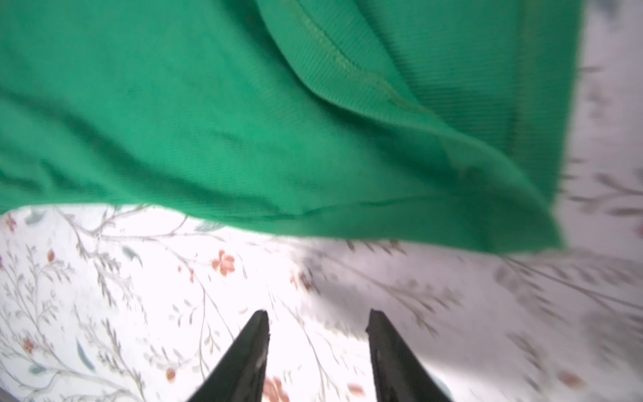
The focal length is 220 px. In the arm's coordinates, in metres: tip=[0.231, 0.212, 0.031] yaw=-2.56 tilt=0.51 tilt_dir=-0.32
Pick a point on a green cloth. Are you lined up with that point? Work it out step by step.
Green cloth: pixel (356, 119)
Where the gripper would land: (328, 301)
Offset right in the image ≈ 0.014 m
Offset up in the image ≈ 0.079 m
Image right, in the arm's axes = (cos(yaw), sin(yaw)) = (cos(-2.56), sin(-2.56)) = (-0.836, -0.549)
Image up, in the arm's axes = (-sin(yaw), cos(yaw)) = (0.549, -0.836)
Move = offset right × image right + offset up × image up = 0.014 × (-0.836, -0.549) + 0.079 × (0.549, -0.836) = (0.032, -0.074) m
Target = tip + move = (0.231, 0.212) + (0.032, -0.074) = (0.263, 0.138) m
Length of the move = √(0.032² + (-0.074)²) = 0.081 m
Lined up (within 0.02 m)? 0.081 ≥ 0.02, so no
